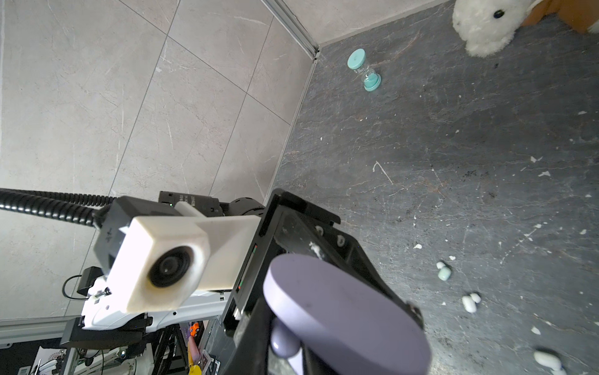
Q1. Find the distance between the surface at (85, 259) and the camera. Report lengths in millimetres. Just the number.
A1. 540

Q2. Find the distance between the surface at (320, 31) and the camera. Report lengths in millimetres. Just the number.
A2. 753

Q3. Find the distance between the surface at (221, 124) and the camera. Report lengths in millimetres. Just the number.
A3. 688

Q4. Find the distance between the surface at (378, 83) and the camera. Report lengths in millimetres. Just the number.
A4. 548

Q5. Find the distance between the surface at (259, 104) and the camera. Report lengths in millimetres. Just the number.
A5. 755

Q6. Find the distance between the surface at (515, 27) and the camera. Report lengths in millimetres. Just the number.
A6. 357

